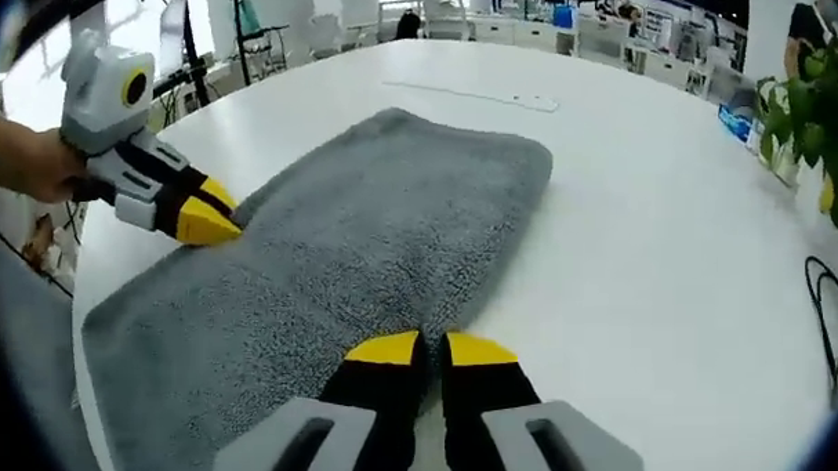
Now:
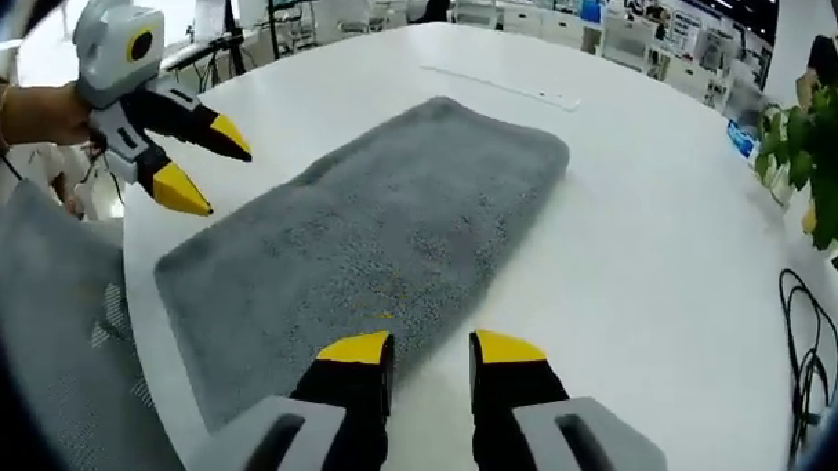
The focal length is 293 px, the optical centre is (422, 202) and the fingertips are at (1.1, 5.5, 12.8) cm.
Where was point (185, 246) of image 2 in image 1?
[113, 300]
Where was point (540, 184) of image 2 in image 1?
[522, 190]
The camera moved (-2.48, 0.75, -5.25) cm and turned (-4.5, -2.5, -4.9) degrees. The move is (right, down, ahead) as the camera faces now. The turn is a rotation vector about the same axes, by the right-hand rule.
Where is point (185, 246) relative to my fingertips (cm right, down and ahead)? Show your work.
In image 1: (113, 300)
Lens distortion: too large to triangulate
Depth: about 17.8 cm
Right of the camera: about -19.3 cm
Down from the camera: about 3.6 cm
From the fingertips = (right, down, depth) - fingertips = (-19.3, 3.6, 17.8) - (1.1, 5.5, 12.8) = (-20.4, -1.9, 5.0) cm
If I closed now, would that point be between the fingertips? no
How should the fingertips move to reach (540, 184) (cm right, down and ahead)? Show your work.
In image 1: (522, 190)
Lens distortion: small
Corrected for the turn = (522, 190) rotated by (4.5, 2.5, 4.9) degrees = (539, 176)
Parallax in y = 176 - 184 = -8 px, too small to triangulate
Depth: about 23.6 cm
Right of the camera: about 10.1 cm
Down from the camera: about -1.6 cm
From the fingertips = (right, down, depth) - fingertips = (10.1, -1.6, 23.6) - (1.1, 5.5, 12.8) = (9.0, -7.1, 10.8) cm
If I closed now, would that point be between the fingertips? no
